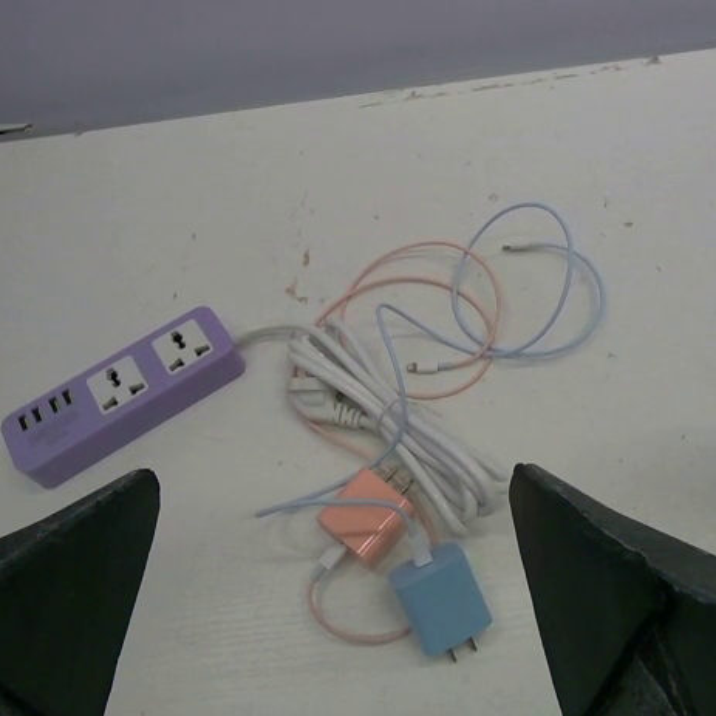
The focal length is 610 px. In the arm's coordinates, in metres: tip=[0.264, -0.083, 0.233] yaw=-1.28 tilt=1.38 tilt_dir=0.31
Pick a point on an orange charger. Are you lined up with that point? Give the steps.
Orange charger: pixel (367, 528)
Going straight down, the gripper lands at: (388, 623)
Error right in the picture ≈ -0.010 m
Error up in the picture ≈ 0.048 m
Picture right, in the arm's axes = (cos(yaw), sin(yaw)) = (cos(-1.28), sin(-1.28)) = (0.287, -0.958)
Picture up, in the arm's axes = (-sin(yaw), cos(yaw)) = (0.958, 0.287)
Move = error right × picture right + error up × picture up = -0.010 × (0.287, -0.958) + 0.048 × (0.958, 0.287) = (0.043, 0.023) m
Goal = tip + move = (0.264, -0.083) + (0.043, 0.023) = (0.307, -0.060) m
Length of the move = √(0.043² + 0.023²) = 0.049 m
Lined up (within 0.02 m)? 0.049 ≥ 0.02, so no
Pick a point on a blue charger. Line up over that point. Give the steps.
Blue charger: pixel (438, 606)
Going straight down, the gripper lands at: (388, 623)
Error right in the picture ≈ 0.028 m
Error up in the picture ≈ 0.002 m
Picture right, in the arm's axes = (cos(yaw), sin(yaw)) = (cos(-1.28), sin(-1.28)) = (0.287, -0.958)
Picture up, in the arm's axes = (-sin(yaw), cos(yaw)) = (0.958, 0.287)
Move = error right × picture right + error up × picture up = 0.028 × (0.287, -0.958) + 0.002 × (0.958, 0.287) = (0.010, -0.026) m
Goal = tip + move = (0.264, -0.083) + (0.010, -0.026) = (0.274, -0.109) m
Length of the move = √(0.010² + (-0.026)²) = 0.028 m
Lined up to begin with (within 0.02 m)? 0.028 ≥ 0.02, so no
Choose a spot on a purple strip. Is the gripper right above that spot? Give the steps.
Purple strip: pixel (126, 395)
Going straight down, the gripper lands at: (388, 623)
Error right in the picture ≈ -0.168 m
Error up in the picture ≈ 0.139 m
Picture right, in the arm's axes = (cos(yaw), sin(yaw)) = (cos(-1.28), sin(-1.28)) = (0.287, -0.958)
Picture up, in the arm's axes = (-sin(yaw), cos(yaw)) = (0.958, 0.287)
Move = error right × picture right + error up × picture up = -0.168 × (0.287, -0.958) + 0.139 × (0.958, 0.287) = (0.085, 0.201) m
Goal = tip + move = (0.264, -0.083) + (0.085, 0.201) = (0.349, 0.118) m
Length of the move = √(0.085² + 0.201²) = 0.218 m
Lined up (within 0.02 m)? 0.218 ≥ 0.02, so no
